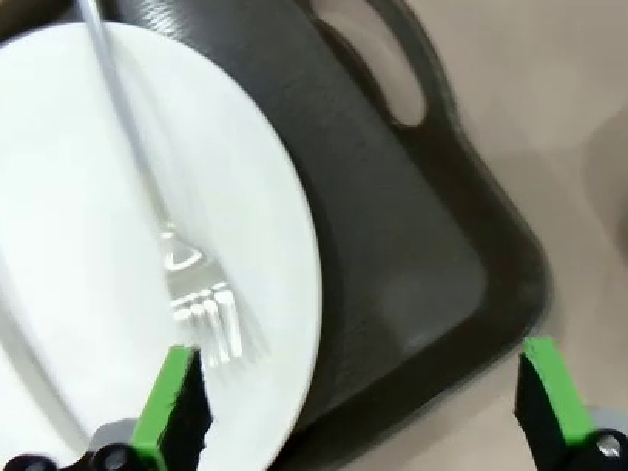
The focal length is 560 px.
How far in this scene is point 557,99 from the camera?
0.24 metres

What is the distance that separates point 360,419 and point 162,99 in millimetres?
165

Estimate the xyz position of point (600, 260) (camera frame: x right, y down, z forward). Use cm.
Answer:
(13.3, 1.3, 23.8)

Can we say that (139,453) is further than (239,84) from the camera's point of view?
No

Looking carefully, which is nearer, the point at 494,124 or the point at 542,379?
the point at 542,379

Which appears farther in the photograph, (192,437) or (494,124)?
(494,124)

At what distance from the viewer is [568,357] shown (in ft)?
0.79

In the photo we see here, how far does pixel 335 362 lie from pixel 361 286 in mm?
36

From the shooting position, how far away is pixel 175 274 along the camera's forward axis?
0.24 meters

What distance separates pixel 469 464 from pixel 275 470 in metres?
0.09

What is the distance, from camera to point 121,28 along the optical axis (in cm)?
24.1

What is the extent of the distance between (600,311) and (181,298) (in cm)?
19.3

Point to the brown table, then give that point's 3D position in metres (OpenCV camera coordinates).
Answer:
(585,8), at (0.134, -0.112, 0.239)

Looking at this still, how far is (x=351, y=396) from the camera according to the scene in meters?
0.25

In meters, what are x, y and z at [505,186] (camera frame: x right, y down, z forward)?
(0.087, -0.022, 0.244)

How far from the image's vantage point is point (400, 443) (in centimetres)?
24.9

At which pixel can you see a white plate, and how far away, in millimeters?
(48, 286), 254 millimeters

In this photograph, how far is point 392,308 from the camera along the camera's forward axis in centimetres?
24.3

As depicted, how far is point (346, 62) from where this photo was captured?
25.1 cm
